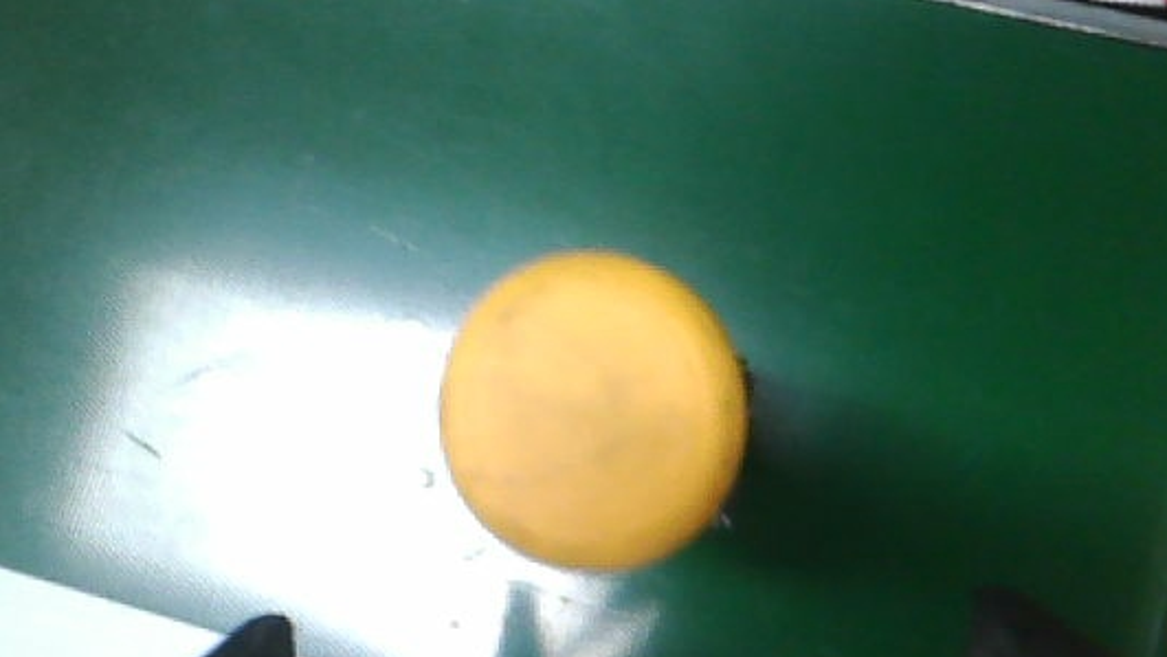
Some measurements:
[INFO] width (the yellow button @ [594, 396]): 3.3 cm.
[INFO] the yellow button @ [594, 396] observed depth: 11.3 cm.
